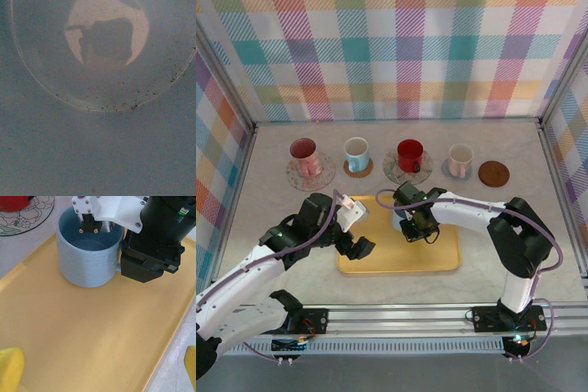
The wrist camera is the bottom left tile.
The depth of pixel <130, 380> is 8.7 inches.
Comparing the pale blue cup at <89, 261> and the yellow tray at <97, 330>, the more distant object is the yellow tray.
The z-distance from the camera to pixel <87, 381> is 8.7 inches.
